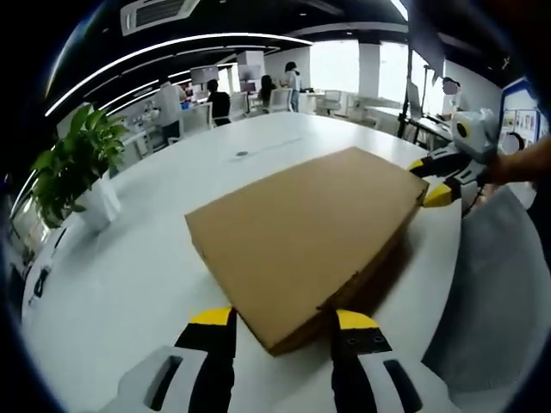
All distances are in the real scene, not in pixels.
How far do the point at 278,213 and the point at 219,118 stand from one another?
107.56 inches

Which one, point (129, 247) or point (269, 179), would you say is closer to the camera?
point (269, 179)

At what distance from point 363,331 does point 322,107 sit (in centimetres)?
475.2

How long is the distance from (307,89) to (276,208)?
4897mm

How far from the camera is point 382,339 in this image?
6.7cm

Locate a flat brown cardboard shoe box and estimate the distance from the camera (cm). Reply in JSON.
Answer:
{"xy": [301, 232], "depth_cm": 14.1}

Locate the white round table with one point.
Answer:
[129,267]

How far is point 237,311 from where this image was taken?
99 mm

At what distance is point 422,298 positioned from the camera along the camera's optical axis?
17.7cm

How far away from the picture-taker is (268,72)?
431.1cm

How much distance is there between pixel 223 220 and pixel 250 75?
3.857 m

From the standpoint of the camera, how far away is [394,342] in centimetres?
14.6

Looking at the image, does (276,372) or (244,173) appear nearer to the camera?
(276,372)

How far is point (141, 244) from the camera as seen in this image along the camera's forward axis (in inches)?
10.67

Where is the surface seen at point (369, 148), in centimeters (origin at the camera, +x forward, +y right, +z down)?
(54.5, 29.6, -27.1)

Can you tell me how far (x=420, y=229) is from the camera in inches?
10.47

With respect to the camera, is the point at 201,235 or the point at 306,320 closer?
the point at 306,320

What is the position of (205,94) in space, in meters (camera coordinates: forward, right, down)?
(2.384, -1.427, -2.357)

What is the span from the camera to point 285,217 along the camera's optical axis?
0.154 metres
